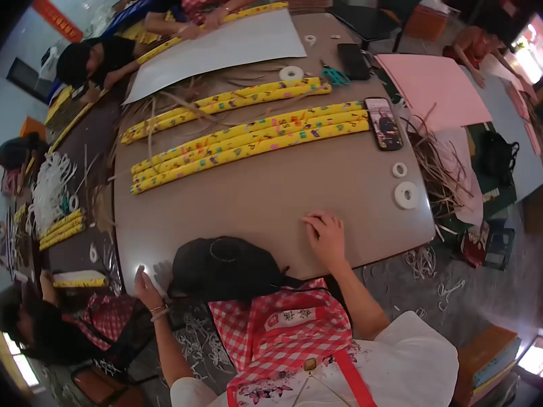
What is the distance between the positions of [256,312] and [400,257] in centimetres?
99.0

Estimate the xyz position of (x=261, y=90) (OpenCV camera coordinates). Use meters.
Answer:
(-0.030, -0.314, 0.518)

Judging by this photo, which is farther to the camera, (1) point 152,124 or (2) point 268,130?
(1) point 152,124

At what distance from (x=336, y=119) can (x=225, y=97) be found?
12.38 inches

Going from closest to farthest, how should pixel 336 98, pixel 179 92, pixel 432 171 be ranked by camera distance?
pixel 336 98 → pixel 179 92 → pixel 432 171

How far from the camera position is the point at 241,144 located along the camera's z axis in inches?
19.77

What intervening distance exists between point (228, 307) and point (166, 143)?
21.88 inches

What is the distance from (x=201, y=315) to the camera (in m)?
1.225

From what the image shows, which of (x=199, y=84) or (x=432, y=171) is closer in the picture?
(x=199, y=84)

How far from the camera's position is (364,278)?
3.706 feet

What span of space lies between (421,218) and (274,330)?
47.4 centimetres

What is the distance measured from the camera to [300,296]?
0.558 m

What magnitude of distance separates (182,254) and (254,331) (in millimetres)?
284

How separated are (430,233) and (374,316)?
0.892ft

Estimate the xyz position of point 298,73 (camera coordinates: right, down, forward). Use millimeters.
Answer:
(77, -391, 533)

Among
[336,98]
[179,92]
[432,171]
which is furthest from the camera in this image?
[432,171]

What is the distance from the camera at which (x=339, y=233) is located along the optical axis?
437 mm

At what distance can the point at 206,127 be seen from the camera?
0.555 metres

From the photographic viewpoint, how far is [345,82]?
500mm

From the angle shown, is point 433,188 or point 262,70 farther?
point 433,188

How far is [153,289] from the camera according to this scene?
0.429 m

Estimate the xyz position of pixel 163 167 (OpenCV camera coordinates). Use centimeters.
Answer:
(-30.3, -10.0, 52.4)

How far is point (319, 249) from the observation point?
0.438 metres
